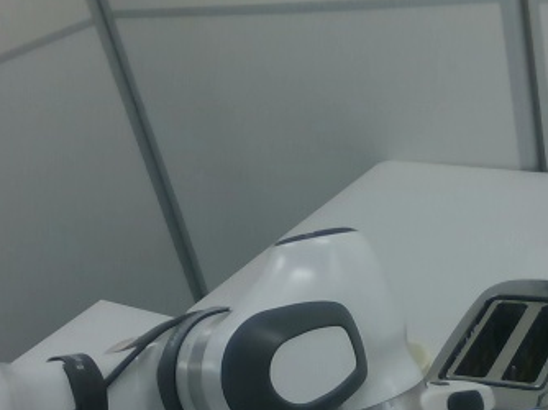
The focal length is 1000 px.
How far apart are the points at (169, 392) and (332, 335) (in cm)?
12.7
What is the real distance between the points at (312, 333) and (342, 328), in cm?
2.6
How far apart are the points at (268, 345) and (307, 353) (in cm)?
2.9
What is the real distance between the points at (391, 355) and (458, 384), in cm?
6.9
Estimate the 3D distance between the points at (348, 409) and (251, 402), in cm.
10.6
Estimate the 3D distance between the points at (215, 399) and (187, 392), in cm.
3.4
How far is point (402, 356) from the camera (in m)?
0.74
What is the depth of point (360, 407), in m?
0.73
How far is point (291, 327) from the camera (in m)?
0.66
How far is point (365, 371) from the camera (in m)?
0.71
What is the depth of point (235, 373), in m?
0.65
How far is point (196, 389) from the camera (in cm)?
67.9
